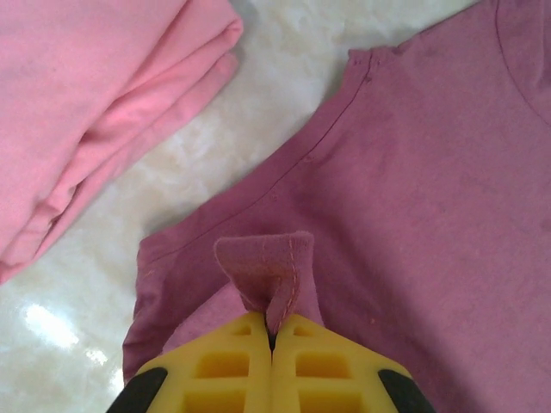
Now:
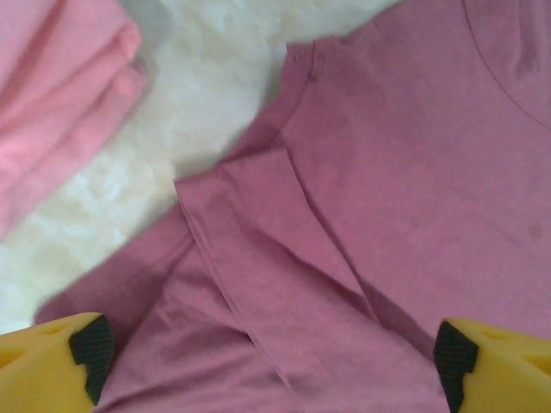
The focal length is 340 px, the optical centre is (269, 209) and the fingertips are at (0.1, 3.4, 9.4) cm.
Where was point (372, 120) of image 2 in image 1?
[412, 118]
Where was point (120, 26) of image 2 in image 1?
[230, 20]
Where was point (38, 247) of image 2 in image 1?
[140, 189]
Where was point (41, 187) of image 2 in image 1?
[151, 140]
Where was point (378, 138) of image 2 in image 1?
[416, 133]
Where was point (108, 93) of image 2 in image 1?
[211, 71]
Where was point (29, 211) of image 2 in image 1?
[138, 158]
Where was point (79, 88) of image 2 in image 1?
[193, 64]
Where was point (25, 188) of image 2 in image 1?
[141, 139]
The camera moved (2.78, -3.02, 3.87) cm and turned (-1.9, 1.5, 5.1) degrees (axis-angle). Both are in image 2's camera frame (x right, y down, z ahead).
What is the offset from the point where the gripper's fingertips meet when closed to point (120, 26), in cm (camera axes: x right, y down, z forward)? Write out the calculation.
In image 1: (230, 20)
Lens distortion: small
With the camera's turn undone = (230, 20) rotated by (1.9, -1.5, -5.1) degrees = (203, 9)
Parallax in x = 203 - 120 = 83 px
Pixels from centre = 203 - 269 = -66 px
Depth = (focal length × move right - pixels from centre × move ahead) / parallax = (340 × 2.78 - (-66) × 3.87) / 83 = (945.2 - (-255.42)) / 83 = 1200.62 / 83 = 14.5 cm
Right of the camera ≈ -6.5 cm
Down from the camera ≈ -7.9 cm
From the fingertips = (right, down, depth) - fingertips = (-6.5, -7.9, 14.5) - (0.1, 3.4, 9.4) = (-6.6, -11.3, 5.1) cm
Between the fingers? no
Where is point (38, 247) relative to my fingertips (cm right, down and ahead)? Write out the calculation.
In image 1: (140, 189)
Lens distortion: small
With the camera's turn undone = (140, 189) rotated by (1.9, -1.5, -5.1) degrees = (128, 190)
Parallax in x = 128 - 38 = 90 px
Pixels from centre = 128 - 269 = -141 px
Depth = (focal length × move right - pixels from centre × move ahead) / parallax = (340 × 2.78 - (-141) × 3.87) / 90 = (945.2 - (-545.67)) / 90 = 1490.87 / 90 = 16.6 cm
Right of the camera ≈ -11.5 cm
Down from the camera ≈ 1.9 cm
From the fingertips = (right, down, depth) - fingertips = (-11.5, 1.9, 16.6) - (0.1, 3.4, 9.4) = (-11.6, -1.5, 7.2) cm
Between the fingers? no
